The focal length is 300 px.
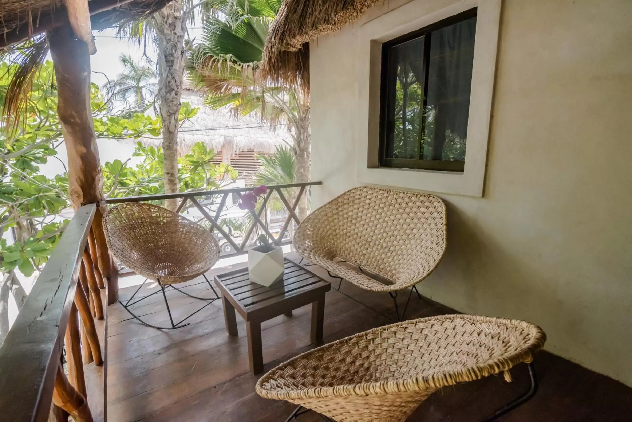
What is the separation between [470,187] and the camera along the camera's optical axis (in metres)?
1.87

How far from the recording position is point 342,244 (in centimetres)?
252

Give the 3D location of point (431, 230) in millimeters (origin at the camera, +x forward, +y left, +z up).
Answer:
(1937, -750, -124)

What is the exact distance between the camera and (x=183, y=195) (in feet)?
8.71

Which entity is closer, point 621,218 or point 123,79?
point 621,218

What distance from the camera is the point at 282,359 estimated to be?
5.47ft

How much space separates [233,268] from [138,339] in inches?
49.3

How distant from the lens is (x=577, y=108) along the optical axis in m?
1.42

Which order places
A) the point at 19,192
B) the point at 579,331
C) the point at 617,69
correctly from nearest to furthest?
the point at 617,69 → the point at 579,331 → the point at 19,192

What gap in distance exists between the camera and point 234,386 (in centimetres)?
149

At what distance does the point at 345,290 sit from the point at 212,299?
42.0 inches

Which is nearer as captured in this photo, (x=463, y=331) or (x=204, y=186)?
(x=463, y=331)

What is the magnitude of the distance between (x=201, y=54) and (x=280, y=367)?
11.1 ft

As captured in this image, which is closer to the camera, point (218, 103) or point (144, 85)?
point (218, 103)

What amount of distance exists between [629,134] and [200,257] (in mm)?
2545

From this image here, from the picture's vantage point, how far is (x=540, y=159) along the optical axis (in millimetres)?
1580

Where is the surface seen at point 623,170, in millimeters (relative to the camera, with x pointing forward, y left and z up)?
(1325, -1367, 178)

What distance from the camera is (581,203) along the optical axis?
146 cm

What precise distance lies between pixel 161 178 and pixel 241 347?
332 centimetres

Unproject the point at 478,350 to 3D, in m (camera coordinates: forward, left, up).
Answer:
(0.92, -0.50, -0.43)

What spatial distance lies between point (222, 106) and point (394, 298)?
10.8ft

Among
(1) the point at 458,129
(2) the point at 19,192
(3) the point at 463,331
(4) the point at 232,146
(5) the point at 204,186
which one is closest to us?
(3) the point at 463,331

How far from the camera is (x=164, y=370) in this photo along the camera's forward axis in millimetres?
1602
